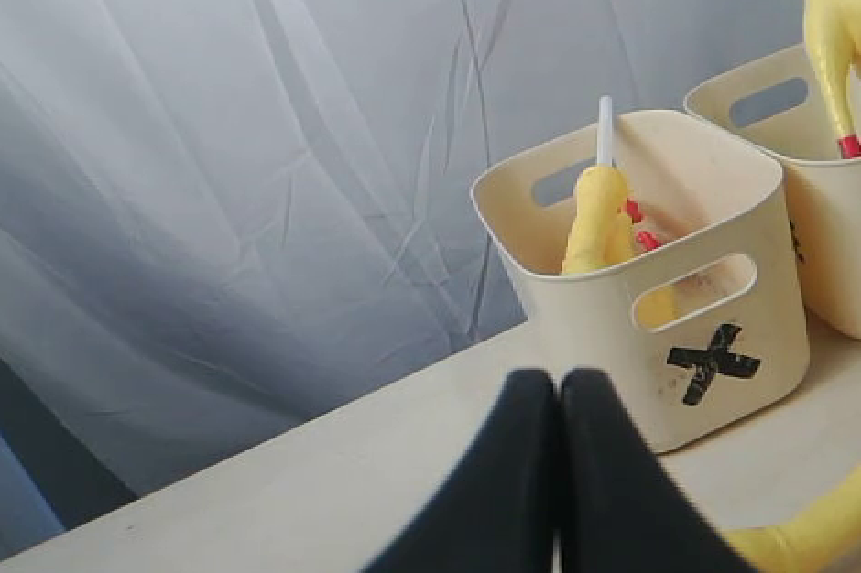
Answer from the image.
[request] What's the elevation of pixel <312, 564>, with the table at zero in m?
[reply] 0.000 m
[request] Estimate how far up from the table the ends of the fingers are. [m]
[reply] 0.310 m
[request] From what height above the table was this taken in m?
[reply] 0.383 m
